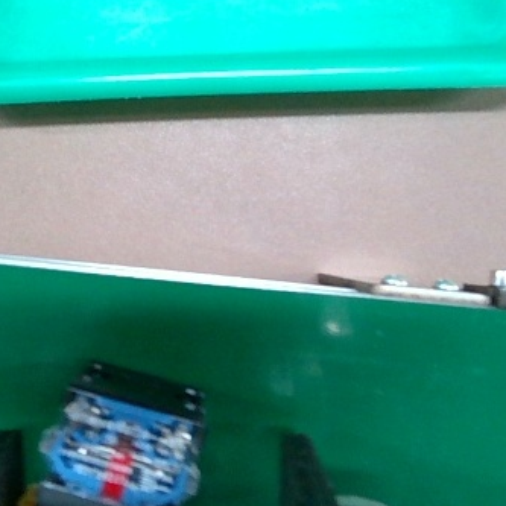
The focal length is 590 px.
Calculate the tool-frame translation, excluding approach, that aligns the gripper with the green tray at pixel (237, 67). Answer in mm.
Go 26 millimeters to the right and 117 millimeters up.
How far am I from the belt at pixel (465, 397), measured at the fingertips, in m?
0.086 meters.
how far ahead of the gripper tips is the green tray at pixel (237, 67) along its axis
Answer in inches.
Estimated 2.2 inches.
